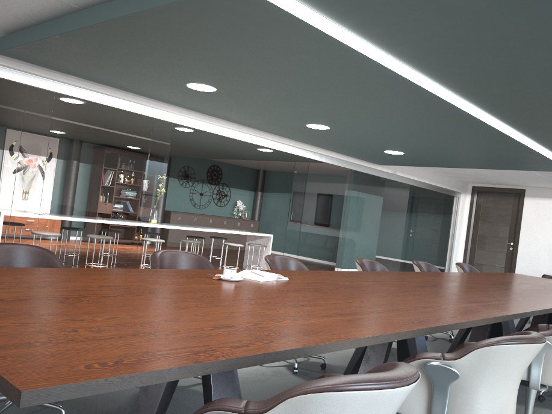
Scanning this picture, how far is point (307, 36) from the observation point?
2.86 metres

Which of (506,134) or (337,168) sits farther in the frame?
(337,168)

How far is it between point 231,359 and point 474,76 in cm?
255

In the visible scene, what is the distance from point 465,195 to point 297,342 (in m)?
10.1

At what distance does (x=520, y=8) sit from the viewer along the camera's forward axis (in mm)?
2198

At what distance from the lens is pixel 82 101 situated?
4840 mm

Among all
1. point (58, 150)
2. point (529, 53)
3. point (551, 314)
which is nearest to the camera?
point (529, 53)

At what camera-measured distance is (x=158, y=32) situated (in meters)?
3.11

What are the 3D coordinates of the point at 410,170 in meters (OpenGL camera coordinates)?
(2.30, 0.62, -9.16)

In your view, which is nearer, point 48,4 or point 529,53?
point 529,53

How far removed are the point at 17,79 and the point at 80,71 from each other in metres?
0.52

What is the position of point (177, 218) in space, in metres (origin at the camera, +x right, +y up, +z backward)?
(-2.31, -0.26, -12.47)

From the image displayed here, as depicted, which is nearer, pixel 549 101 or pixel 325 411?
pixel 325 411

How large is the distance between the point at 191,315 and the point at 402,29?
1.72 m

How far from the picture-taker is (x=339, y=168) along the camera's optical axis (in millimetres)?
7820

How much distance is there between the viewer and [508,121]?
424cm

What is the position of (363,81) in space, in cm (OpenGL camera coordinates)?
(59, 85, -362)

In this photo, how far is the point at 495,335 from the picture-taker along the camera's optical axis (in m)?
4.60

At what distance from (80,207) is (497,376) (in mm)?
4049

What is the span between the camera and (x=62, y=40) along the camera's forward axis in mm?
3553

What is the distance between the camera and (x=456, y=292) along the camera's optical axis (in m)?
3.50

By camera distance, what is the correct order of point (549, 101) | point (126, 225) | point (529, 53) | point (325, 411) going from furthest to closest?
point (126, 225) → point (549, 101) → point (529, 53) → point (325, 411)

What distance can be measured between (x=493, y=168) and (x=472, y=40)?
4.91 m
